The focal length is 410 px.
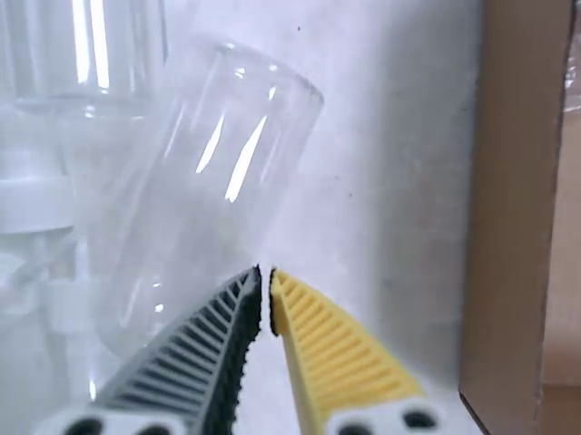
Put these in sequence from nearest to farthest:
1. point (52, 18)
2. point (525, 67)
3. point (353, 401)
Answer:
point (353, 401) < point (525, 67) < point (52, 18)

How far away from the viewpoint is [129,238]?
14.7cm

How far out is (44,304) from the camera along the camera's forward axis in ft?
0.486

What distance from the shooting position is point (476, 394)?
0.140 metres

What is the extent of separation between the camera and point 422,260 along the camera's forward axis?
149 mm

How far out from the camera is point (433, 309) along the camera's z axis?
0.492 ft

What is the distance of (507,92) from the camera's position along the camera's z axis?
0.123 meters

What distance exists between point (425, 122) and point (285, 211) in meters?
0.058

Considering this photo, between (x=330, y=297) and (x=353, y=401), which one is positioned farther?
(x=330, y=297)

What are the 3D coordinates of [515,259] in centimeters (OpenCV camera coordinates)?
(6.3, 1.2, 11.7)

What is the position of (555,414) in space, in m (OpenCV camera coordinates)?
(0.090, 0.067, 0.140)

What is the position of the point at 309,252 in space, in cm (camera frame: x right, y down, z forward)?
(0.6, 1.2, 14.8)

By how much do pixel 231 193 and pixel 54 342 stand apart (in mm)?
84

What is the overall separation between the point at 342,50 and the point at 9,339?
0.158m

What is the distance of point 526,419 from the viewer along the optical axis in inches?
4.25

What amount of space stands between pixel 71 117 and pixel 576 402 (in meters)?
0.205

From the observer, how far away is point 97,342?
0.150m

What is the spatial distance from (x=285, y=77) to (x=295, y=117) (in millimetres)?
14

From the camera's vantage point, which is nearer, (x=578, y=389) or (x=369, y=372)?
(x=369, y=372)

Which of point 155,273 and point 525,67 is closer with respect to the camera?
point 525,67

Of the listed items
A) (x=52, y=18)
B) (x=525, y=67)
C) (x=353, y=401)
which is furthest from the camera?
(x=52, y=18)

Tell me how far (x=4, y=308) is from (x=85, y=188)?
5.3cm

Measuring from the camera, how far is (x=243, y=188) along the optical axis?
146mm
